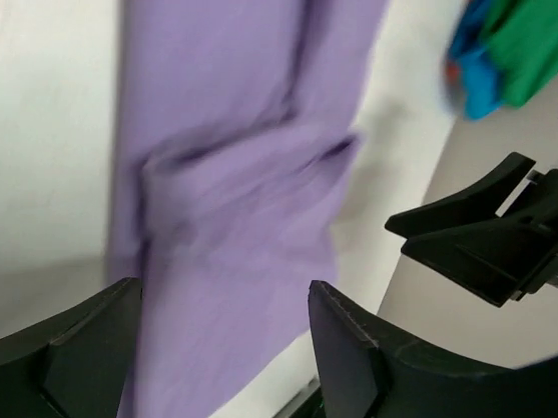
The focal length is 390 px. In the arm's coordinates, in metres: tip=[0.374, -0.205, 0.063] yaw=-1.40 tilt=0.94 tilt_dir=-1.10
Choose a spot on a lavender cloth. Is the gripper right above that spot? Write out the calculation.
Lavender cloth: pixel (240, 89)
Spot straight below the gripper: (132, 238)
Offset right in the image ≈ 0.077 m
Offset up in the image ≈ 0.047 m
Image right, in the arm's axes = (cos(yaw), sin(yaw)) = (cos(-1.40), sin(-1.40)) = (0.170, -0.985)
Image up, in the arm's axes = (-sin(yaw), cos(yaw)) = (0.985, 0.170)
Move = offset right · image right + offset up · image up = 0.077 · (0.170, -0.985) + 0.047 · (0.985, 0.170) = (0.059, -0.068) m
Goal = tip + move = (0.374, -0.205) + (0.059, -0.068) = (0.433, -0.273) m
Distance to move = √(0.059² + (-0.068)²) = 0.090 m
Lined up (within 0.02 m)? 0.090 ≥ 0.02, so no
